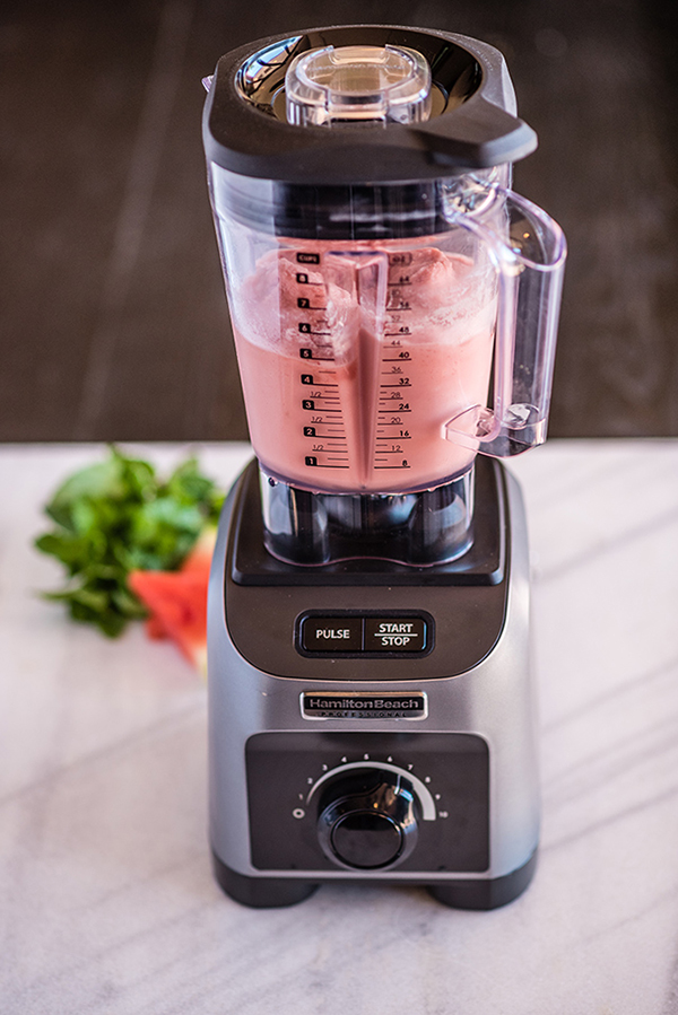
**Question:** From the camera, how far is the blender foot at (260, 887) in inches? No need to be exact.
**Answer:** 35in

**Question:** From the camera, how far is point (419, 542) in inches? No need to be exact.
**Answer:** 33in

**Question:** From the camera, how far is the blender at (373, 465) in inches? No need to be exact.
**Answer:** 32in

